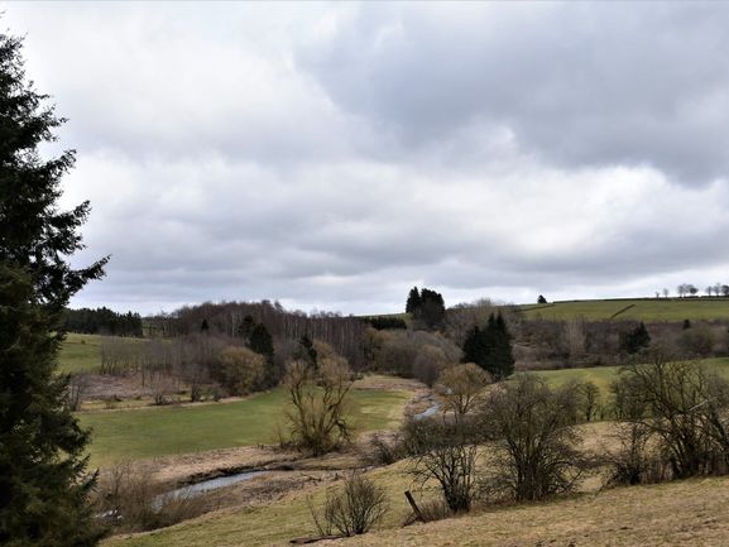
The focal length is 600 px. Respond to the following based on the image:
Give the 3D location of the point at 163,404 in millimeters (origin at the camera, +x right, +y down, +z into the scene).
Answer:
(-25043, 16400, 75657)

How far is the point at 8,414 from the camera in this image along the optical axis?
14659 millimetres

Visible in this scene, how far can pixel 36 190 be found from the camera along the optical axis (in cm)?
1725

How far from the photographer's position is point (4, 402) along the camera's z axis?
14107 mm

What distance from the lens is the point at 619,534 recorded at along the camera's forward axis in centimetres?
1324

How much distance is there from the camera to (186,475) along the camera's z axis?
44496 millimetres

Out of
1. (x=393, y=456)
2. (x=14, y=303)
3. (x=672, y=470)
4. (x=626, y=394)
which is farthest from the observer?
(x=393, y=456)

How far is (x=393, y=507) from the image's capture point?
2579cm

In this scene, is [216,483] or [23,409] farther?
[216,483]

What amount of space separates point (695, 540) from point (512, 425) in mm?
11047

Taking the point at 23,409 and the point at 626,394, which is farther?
the point at 626,394

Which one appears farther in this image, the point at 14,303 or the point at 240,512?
the point at 240,512

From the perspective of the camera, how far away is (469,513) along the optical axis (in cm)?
2170

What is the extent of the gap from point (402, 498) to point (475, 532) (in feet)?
38.6

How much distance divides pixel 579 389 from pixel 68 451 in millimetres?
38150

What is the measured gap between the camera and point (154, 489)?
32649mm

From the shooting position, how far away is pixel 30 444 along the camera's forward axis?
47.7ft

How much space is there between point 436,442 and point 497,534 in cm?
784

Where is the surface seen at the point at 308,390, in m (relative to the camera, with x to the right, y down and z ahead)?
(-4.71, 9.99, 51.31)

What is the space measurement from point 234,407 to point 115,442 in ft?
69.4

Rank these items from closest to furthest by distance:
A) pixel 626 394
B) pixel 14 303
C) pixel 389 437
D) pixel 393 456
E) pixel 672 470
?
pixel 14 303 → pixel 672 470 → pixel 626 394 → pixel 393 456 → pixel 389 437

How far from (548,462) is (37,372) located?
17.4 meters

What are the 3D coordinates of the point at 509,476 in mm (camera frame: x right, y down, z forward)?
(5515, 7709, 22732)
